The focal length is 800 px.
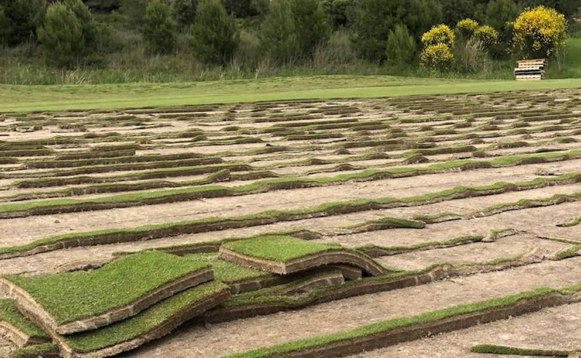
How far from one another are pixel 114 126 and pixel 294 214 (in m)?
9.72

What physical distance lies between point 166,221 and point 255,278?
260 cm

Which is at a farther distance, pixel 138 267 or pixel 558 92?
pixel 558 92

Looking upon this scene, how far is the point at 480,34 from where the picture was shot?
4680 cm

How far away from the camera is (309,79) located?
35628 millimetres

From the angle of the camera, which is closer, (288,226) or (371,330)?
(371,330)

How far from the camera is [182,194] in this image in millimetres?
8696

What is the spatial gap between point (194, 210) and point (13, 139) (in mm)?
7505

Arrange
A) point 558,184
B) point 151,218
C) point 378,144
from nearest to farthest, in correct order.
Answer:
point 151,218
point 558,184
point 378,144

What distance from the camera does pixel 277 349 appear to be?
4118 millimetres

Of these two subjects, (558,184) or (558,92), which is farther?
(558,92)

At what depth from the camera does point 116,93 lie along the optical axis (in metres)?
30.9

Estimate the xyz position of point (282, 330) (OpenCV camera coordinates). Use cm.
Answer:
(-4, 85, 452)

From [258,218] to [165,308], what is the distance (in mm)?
3131

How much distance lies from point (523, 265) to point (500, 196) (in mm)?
2854

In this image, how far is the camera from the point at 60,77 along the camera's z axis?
124 ft

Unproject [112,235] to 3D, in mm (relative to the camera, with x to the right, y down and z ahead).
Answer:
(-1484, 475, 6722)

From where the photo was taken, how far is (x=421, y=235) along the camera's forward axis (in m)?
6.90

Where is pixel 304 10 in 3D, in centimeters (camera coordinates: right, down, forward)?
(79, -932, 4424)

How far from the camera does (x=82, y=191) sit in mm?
9041

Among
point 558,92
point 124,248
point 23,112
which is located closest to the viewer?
point 124,248

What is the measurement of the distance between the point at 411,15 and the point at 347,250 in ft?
137

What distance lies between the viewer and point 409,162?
11.2 metres
